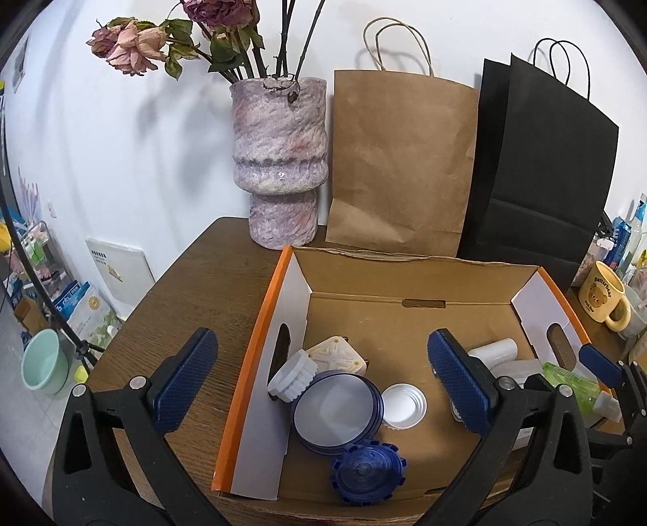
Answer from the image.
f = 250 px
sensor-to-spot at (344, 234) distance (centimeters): 37
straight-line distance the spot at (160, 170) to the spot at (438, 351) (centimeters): 58
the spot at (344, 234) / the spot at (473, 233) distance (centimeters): 19
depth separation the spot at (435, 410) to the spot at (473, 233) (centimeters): 13
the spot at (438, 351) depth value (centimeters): 9
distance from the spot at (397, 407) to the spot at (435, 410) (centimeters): 4
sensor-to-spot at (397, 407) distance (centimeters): 17
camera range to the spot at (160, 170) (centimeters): 44
